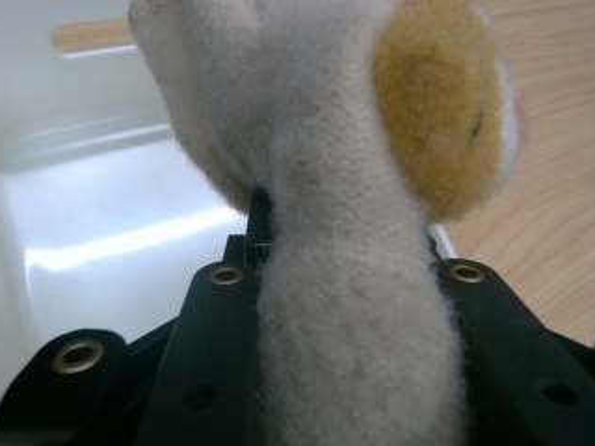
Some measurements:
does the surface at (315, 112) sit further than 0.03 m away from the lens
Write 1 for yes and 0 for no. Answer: 1
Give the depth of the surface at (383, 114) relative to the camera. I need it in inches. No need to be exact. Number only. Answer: 3
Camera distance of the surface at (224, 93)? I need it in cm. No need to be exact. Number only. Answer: 10
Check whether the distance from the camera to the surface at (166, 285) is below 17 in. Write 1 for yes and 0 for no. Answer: 1
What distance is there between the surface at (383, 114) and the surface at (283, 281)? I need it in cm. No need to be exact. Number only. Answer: 4
